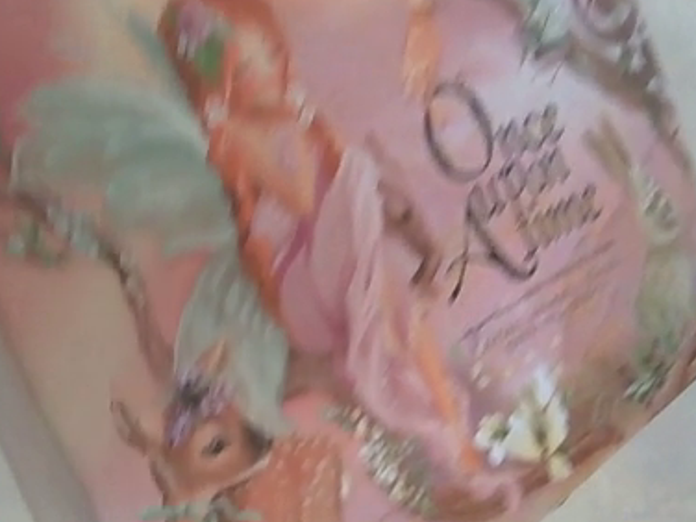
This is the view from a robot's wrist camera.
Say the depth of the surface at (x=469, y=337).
roughly 19.9 centimetres

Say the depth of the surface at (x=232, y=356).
roughly 15.4 centimetres

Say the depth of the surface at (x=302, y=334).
roughly 16.6 centimetres

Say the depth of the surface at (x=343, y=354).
roughly 17.2 centimetres

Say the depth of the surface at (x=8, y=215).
roughly 13.2 centimetres

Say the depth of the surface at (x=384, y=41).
roughly 19.6 centimetres

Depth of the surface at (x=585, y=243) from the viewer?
roughly 23.4 centimetres

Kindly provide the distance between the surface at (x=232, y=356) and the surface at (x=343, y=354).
roughly 3.0 centimetres

